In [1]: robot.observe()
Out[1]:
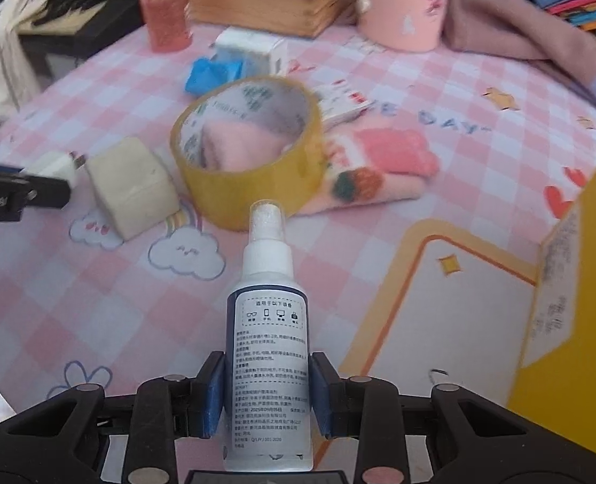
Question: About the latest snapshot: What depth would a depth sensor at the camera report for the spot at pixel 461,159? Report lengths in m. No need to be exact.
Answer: Approximately 0.26 meters.

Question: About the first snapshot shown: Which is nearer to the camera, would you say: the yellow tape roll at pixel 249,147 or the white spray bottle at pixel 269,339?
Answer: The white spray bottle.

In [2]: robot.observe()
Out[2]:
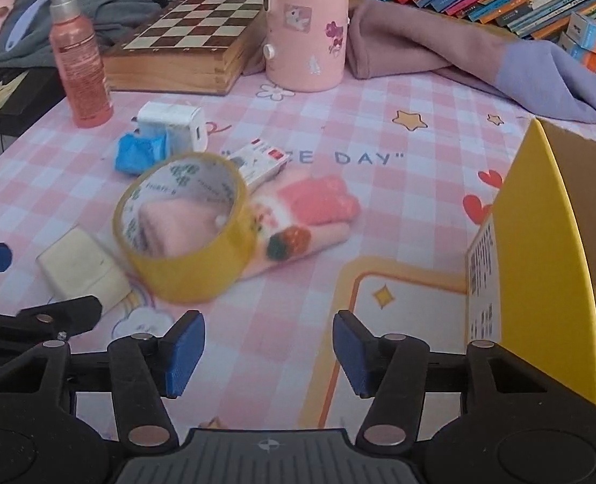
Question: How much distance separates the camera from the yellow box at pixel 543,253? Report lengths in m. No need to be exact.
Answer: Approximately 0.15 meters.

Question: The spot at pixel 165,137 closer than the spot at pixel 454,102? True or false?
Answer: True.

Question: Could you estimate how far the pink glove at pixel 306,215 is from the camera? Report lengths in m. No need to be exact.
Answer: Approximately 0.26 meters.

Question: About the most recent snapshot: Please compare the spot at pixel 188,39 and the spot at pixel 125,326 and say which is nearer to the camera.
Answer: The spot at pixel 125,326.

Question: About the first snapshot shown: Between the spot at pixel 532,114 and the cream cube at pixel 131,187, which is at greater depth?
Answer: The spot at pixel 532,114.

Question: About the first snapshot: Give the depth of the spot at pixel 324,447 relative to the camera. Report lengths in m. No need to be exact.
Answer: Approximately 0.16 meters.

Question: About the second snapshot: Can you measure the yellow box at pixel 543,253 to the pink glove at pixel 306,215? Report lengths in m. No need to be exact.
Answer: Approximately 0.15 meters.

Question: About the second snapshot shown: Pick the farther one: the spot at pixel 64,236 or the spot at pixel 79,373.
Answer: The spot at pixel 64,236.

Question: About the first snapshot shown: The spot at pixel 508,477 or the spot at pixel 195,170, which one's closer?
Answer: The spot at pixel 508,477.

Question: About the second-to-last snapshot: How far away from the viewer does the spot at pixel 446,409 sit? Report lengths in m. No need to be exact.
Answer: Approximately 0.08 meters.

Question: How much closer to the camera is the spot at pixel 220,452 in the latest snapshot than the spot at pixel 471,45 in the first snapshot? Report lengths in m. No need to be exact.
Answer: 0.31 meters.

